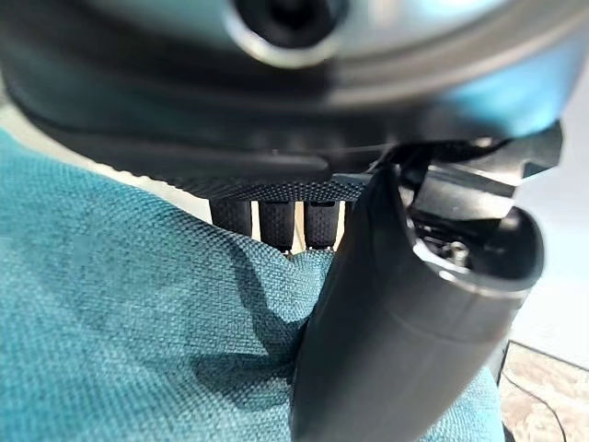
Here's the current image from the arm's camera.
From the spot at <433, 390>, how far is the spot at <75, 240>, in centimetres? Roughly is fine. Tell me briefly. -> roughly 13 cm
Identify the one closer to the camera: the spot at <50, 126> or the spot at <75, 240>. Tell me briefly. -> The spot at <50, 126> is closest.
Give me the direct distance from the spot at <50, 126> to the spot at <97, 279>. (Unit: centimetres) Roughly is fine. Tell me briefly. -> Best guess: 5 cm.
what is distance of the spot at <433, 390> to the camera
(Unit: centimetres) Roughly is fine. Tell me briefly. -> Close to 8 cm.
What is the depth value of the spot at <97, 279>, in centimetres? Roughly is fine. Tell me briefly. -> The depth is 10 cm.
